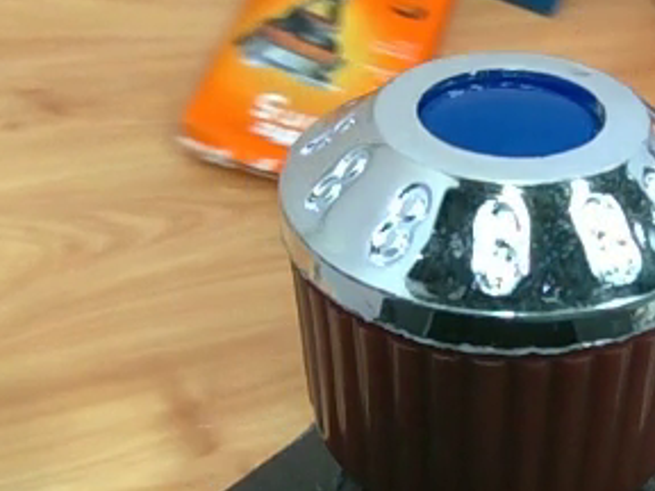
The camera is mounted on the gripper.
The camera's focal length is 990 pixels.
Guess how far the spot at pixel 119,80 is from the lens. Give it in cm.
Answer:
Roughly 50.9 centimetres.
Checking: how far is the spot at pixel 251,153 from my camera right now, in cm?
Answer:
46.1 centimetres, roughly.
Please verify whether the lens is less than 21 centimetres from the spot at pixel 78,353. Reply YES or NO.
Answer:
NO
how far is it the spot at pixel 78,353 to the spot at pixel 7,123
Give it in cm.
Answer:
I get 12.7 centimetres.
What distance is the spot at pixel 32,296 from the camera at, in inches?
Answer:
17.2 inches from the camera.
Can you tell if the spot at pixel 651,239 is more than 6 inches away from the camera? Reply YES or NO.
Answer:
NO
